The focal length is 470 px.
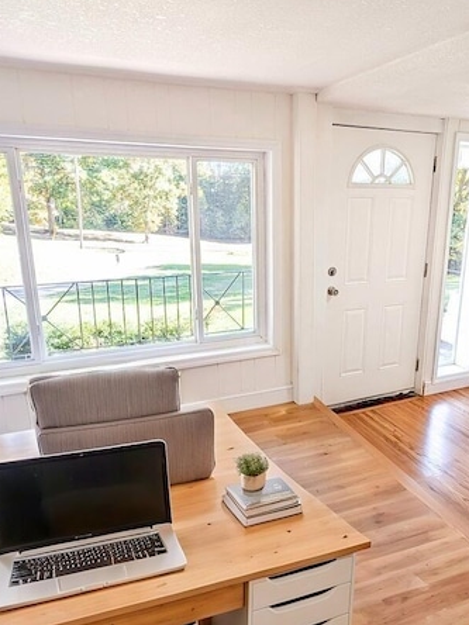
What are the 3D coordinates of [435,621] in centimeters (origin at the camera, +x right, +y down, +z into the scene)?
(82, 124, 184)

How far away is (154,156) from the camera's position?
10.4 feet

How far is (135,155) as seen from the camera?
123 inches

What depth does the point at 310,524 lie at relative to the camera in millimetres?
1392

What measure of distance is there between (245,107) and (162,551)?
279 centimetres

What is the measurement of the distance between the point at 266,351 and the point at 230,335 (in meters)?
0.31

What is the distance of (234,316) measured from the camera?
3636 mm

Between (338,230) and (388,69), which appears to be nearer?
(388,69)

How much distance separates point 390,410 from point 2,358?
9.37 ft

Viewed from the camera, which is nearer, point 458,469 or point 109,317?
point 458,469

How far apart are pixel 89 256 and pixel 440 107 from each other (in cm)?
263

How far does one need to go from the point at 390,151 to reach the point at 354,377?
6.04ft

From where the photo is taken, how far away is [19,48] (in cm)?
245

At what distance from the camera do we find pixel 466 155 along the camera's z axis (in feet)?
12.3

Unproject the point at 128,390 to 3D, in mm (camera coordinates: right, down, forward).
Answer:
(-339, 258, 1623)

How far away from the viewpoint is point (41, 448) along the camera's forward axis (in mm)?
1559

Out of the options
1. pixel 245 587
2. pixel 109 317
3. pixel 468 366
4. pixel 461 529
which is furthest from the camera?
pixel 468 366

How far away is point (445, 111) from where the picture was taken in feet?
10.8

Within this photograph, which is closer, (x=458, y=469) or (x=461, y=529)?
(x=461, y=529)

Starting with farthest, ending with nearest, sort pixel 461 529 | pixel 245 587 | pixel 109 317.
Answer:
pixel 109 317 > pixel 461 529 > pixel 245 587

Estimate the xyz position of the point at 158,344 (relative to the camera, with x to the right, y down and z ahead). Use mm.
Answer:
(-519, 222, 3462)

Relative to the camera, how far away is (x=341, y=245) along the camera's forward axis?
3.53m

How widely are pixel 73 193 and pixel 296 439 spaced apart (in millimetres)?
2173
